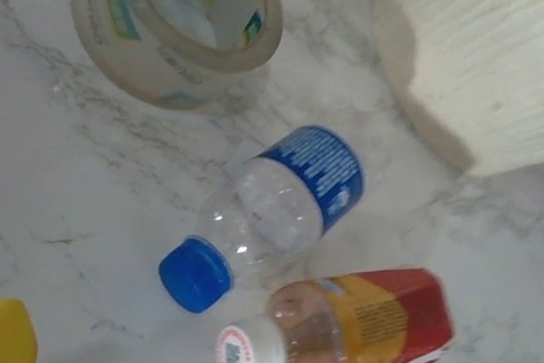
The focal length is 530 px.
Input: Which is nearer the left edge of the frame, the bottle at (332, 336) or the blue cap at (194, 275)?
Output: the blue cap
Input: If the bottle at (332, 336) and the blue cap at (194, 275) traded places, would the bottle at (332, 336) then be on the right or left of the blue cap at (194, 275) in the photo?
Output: left
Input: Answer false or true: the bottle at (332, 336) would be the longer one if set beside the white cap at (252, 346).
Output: true
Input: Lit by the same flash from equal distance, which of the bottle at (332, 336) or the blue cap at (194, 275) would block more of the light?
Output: the bottle
